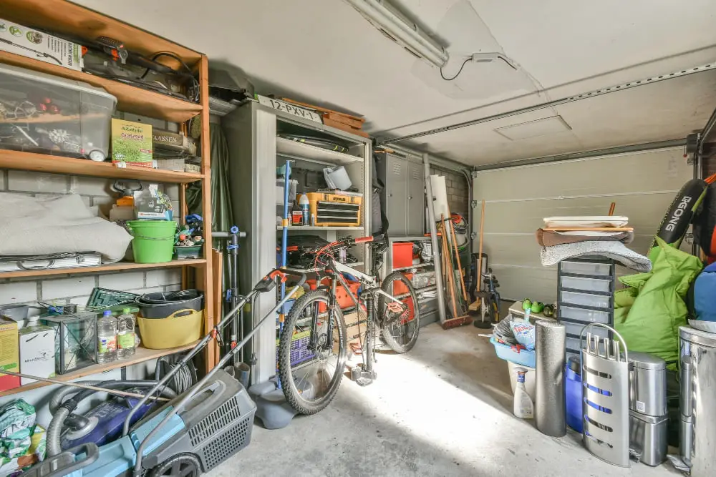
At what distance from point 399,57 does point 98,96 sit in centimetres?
162

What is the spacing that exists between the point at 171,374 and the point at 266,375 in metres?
0.83

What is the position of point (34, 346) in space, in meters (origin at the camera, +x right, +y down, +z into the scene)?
(-1.42, 0.47, 1.34)

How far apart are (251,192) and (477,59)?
5.55 ft

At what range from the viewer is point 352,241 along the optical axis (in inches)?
95.2

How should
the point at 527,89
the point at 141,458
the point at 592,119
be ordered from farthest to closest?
the point at 592,119
the point at 527,89
the point at 141,458

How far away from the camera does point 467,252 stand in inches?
195

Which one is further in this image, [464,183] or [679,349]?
[464,183]

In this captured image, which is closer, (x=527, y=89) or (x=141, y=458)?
(x=141, y=458)

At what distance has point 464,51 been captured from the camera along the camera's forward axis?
1.84 metres

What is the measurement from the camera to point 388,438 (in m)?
1.77

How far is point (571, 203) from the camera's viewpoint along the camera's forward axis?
14.1 ft

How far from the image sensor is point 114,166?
59.2 inches

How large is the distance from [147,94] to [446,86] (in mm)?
1924

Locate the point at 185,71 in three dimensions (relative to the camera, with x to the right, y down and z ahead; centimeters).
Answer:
(-108, -105, 192)

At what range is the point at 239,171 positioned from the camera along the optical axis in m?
2.23

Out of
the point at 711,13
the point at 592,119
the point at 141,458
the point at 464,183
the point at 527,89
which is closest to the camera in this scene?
the point at 141,458

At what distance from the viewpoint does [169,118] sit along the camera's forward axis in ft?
6.48

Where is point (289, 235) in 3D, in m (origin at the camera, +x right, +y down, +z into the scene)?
(-0.63, -0.03, 2.84)

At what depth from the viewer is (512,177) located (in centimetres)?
479

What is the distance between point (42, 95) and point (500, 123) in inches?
132

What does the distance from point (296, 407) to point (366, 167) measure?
2.13m

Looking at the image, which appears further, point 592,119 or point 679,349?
point 592,119
